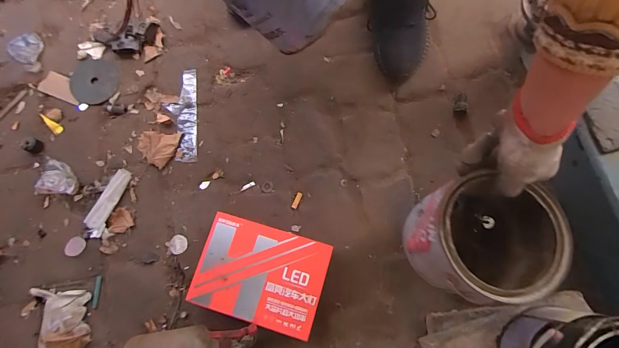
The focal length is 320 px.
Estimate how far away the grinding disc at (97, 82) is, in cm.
66.7
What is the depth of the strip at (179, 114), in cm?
64.8
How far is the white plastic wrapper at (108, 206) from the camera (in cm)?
60.2
